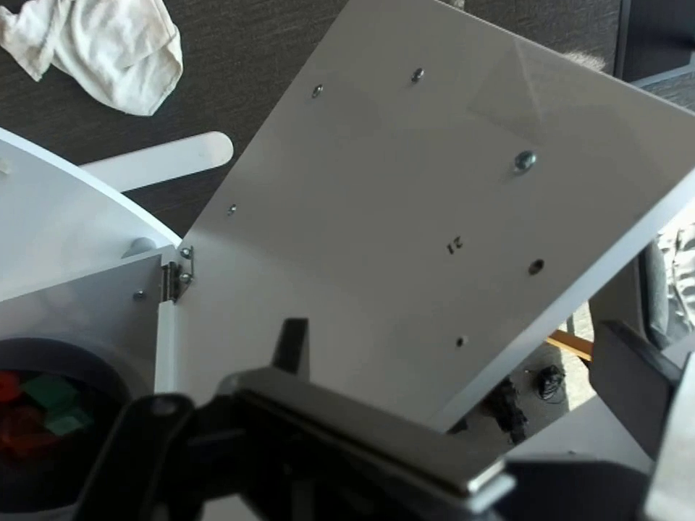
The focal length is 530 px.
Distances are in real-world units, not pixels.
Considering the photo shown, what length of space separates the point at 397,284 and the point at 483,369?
0.179 feet

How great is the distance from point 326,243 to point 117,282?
0.825 ft

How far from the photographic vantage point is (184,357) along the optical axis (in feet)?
1.06

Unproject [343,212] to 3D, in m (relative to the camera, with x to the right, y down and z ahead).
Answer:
(-0.002, -0.022, 0.245)

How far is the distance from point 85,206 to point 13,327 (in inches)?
4.47

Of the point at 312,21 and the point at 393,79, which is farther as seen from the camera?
the point at 312,21

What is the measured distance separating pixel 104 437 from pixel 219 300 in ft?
0.75

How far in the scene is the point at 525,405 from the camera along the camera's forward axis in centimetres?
215.3

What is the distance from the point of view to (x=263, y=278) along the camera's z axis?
0.28 metres

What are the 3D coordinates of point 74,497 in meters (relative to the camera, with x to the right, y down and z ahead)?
(-0.231, 0.201, 0.452)

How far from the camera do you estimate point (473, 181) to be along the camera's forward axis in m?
0.18

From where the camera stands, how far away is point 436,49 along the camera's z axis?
241mm

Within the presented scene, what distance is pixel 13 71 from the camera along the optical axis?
1047 mm

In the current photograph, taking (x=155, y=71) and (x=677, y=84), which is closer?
(x=155, y=71)

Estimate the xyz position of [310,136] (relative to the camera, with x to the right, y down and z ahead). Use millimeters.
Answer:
(-22, -73, 312)

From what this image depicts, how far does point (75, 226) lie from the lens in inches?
18.38

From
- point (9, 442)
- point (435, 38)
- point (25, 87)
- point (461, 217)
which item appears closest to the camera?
point (461, 217)

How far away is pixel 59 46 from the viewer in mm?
1019

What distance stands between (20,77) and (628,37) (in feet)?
4.56

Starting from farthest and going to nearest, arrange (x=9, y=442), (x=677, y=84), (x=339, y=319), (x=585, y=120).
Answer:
(x=677, y=84) → (x=9, y=442) → (x=339, y=319) → (x=585, y=120)

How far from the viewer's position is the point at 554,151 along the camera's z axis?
16.1 cm

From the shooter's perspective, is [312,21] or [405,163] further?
[312,21]
